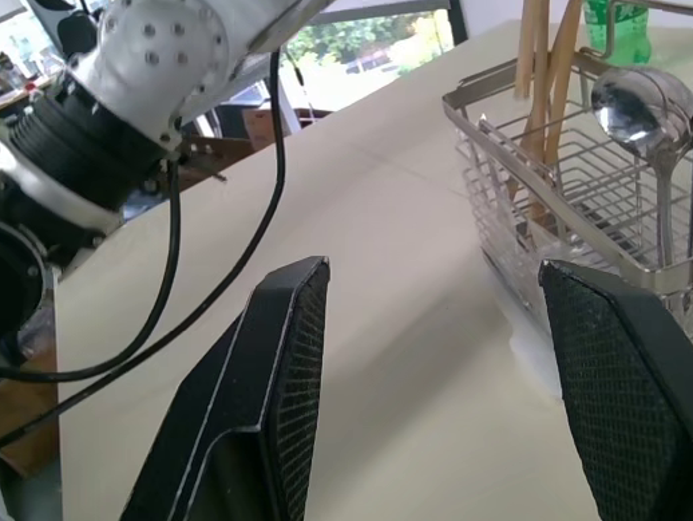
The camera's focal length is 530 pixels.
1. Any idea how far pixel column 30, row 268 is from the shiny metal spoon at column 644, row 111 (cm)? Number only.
27.1
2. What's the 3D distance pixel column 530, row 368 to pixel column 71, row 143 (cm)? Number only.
27.2
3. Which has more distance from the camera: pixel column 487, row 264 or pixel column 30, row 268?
pixel column 487, row 264
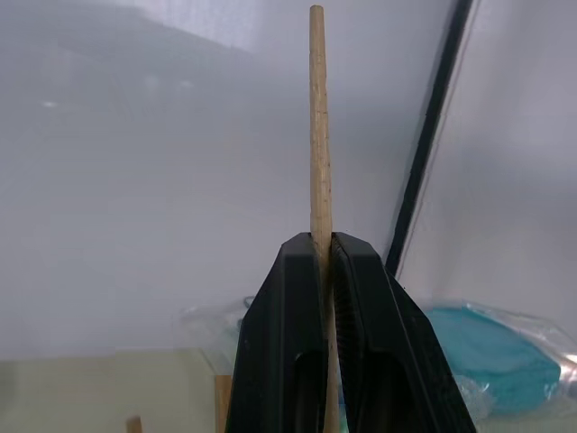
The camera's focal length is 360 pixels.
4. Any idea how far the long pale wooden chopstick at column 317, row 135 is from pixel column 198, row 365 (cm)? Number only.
48.1
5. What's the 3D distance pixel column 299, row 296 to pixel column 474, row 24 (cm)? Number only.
77.8
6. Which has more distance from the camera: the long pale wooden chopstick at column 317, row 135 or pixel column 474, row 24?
pixel column 474, row 24
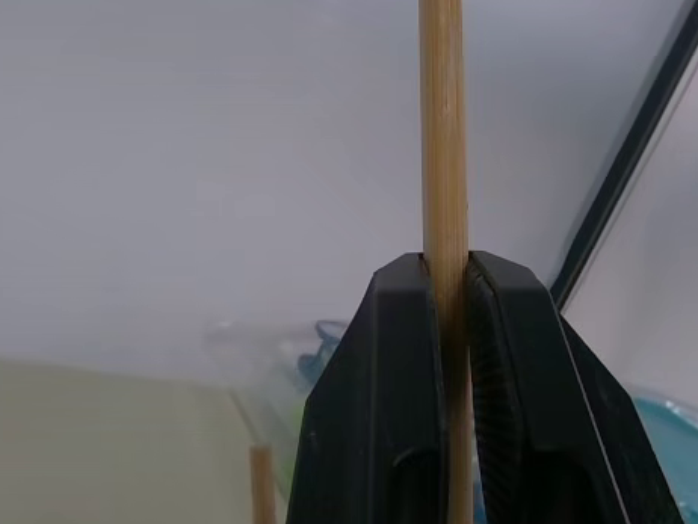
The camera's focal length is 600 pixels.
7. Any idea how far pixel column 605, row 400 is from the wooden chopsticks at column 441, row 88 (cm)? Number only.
5.3
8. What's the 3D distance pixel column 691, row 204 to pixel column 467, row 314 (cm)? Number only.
82.8
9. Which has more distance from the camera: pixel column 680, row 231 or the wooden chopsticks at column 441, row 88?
pixel column 680, row 231
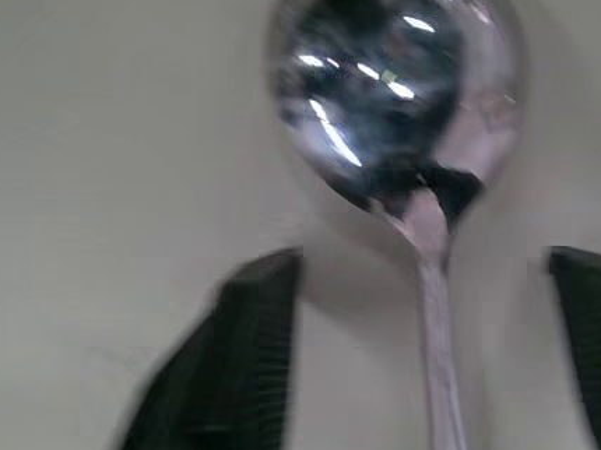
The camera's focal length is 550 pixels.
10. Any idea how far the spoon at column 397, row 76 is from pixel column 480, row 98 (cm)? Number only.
1.4
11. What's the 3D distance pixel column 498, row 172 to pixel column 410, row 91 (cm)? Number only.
2.1
